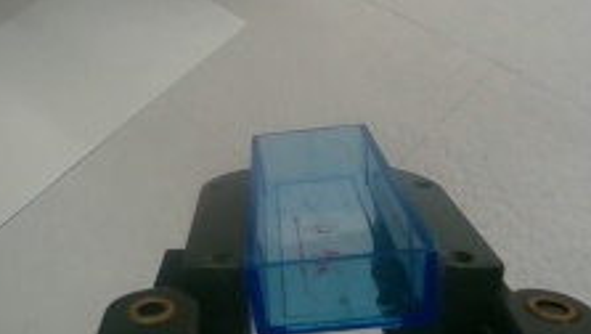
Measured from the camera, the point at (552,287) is 17.2 cm away.
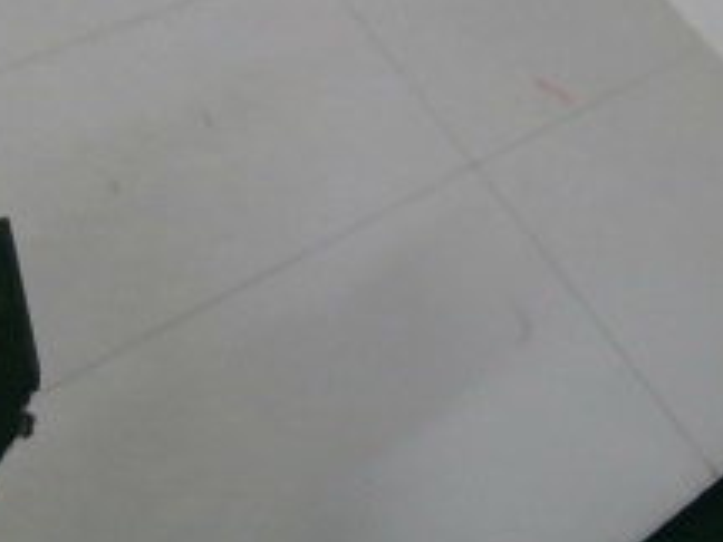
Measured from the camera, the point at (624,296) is 20.4 cm away.
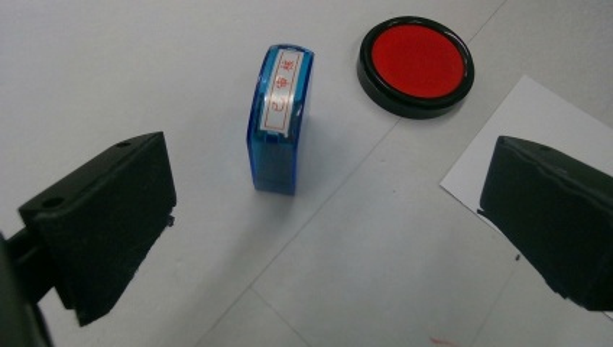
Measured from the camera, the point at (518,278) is 15.4 cm away.
